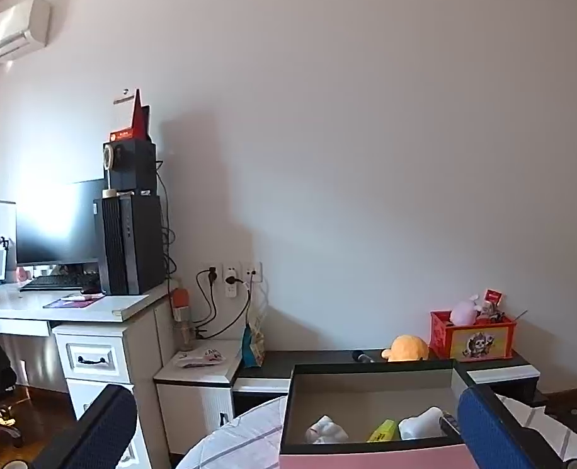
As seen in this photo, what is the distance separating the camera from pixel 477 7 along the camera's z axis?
1.509 m

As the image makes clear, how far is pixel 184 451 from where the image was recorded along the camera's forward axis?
1319 mm

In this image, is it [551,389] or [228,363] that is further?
[551,389]

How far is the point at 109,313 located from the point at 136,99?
82.7cm

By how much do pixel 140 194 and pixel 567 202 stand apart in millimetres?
1895

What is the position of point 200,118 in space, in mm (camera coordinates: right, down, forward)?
(-383, -515, 1627)

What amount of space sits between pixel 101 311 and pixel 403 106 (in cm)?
141.9

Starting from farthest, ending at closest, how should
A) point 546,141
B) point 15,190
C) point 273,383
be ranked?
point 15,190, point 546,141, point 273,383

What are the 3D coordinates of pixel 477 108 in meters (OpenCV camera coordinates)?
(0.838, -0.587, 1.539)

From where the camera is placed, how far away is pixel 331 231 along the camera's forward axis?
160.4 cm

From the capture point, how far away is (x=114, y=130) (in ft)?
4.569

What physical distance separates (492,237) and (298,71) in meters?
1.113

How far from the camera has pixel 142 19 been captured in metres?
1.629

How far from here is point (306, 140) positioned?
159.8cm

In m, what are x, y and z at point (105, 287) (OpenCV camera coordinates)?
(-0.689, 0.187, 1.337)

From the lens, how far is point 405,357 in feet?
4.298

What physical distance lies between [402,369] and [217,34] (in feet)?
5.303

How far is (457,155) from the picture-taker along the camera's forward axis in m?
1.554

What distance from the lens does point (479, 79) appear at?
1.530m

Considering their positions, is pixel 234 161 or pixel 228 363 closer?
pixel 228 363

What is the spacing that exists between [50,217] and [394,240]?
1.534 meters

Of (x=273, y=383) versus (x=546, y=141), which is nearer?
(x=273, y=383)

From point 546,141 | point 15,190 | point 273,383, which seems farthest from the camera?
point 15,190
